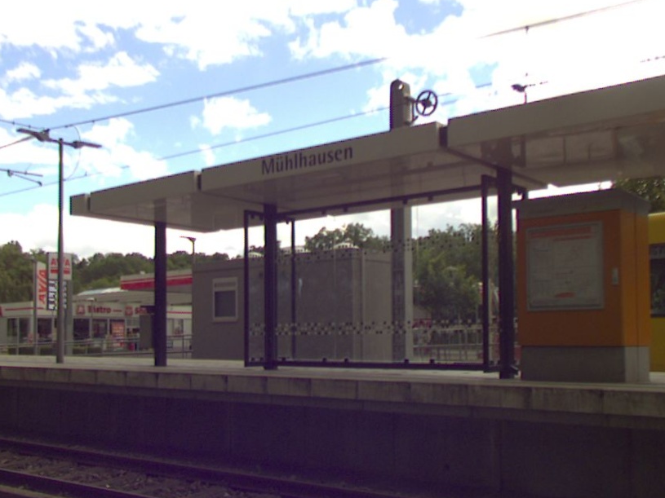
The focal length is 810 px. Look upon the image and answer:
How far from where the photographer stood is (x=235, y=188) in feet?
34.6

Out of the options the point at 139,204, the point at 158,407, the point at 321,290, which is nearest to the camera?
the point at 158,407

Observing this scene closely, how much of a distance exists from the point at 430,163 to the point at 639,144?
2104mm

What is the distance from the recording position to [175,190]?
11.0m

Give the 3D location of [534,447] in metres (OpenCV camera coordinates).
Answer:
(1.89, 1.83, 7.82)

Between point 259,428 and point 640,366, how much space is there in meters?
4.27

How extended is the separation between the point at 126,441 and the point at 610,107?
24.4ft

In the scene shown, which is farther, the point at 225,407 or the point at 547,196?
the point at 225,407

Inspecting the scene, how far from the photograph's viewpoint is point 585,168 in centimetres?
980

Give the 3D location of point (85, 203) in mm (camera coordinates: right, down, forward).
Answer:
(-3794, -683, 12187)

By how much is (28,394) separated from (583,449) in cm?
876

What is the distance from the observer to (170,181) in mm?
11032

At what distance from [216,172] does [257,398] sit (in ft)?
10.1

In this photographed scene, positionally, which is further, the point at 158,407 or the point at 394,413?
the point at 158,407

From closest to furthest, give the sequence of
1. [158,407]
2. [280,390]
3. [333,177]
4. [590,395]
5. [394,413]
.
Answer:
[590,395], [394,413], [280,390], [333,177], [158,407]

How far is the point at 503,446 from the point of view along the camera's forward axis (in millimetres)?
7987

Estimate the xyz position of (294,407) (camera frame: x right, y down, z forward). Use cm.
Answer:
(-41, 166, 872)

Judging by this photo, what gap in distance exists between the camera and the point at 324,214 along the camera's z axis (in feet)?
41.9

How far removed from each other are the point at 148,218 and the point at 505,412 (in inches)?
278

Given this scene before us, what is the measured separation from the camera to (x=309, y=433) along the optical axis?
935cm

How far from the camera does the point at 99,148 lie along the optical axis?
15817 mm

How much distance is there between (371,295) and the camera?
736 inches

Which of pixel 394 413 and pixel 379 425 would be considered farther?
pixel 379 425
